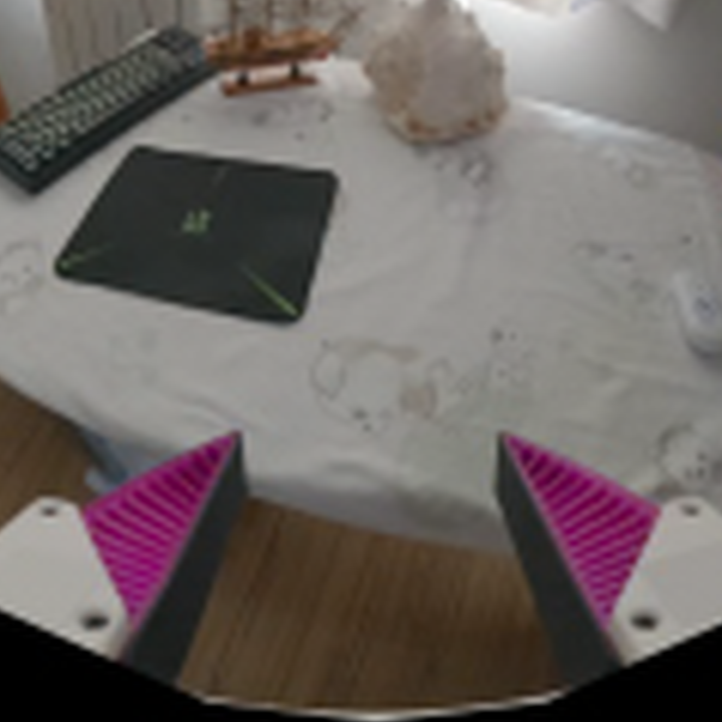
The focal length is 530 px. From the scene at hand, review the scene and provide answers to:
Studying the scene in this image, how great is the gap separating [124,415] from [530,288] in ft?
1.236

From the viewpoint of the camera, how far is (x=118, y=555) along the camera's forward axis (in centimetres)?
9.5

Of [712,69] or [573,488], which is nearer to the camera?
[573,488]

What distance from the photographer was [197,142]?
567mm

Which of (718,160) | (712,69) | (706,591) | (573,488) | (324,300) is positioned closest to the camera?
(706,591)

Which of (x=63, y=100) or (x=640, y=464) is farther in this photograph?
(x=63, y=100)

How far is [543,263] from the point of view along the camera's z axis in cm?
50.4

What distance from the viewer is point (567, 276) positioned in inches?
19.55

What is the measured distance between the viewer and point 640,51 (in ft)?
2.429

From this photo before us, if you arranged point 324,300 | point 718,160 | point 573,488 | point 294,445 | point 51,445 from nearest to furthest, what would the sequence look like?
point 573,488 < point 294,445 < point 324,300 < point 718,160 < point 51,445

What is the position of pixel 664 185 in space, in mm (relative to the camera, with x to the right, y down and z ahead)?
(405, -214, 595)

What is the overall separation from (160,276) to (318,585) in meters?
0.821

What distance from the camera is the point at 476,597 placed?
1050mm

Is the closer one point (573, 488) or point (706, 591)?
point (706, 591)

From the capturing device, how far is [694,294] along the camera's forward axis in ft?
1.518

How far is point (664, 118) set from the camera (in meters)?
0.831

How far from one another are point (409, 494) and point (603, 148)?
54.5cm

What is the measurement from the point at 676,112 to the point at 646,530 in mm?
1026

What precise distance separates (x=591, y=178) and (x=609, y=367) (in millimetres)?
282

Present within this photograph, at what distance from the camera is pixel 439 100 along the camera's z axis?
560 mm

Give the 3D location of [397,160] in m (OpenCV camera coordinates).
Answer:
(0.042, -0.227, 0.577)

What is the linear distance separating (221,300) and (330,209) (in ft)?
0.507

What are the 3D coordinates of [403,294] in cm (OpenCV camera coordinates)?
(3.8, -5.9, 47.2)
